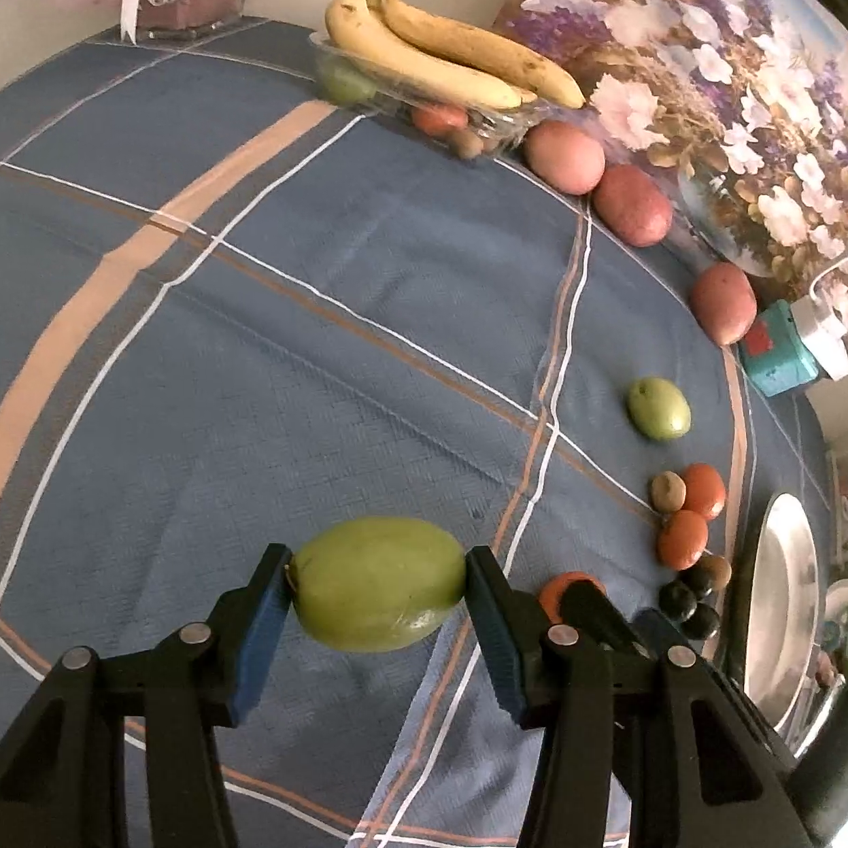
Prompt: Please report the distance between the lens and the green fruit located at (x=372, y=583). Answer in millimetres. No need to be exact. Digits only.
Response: 100

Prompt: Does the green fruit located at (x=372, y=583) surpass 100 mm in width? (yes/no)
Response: no

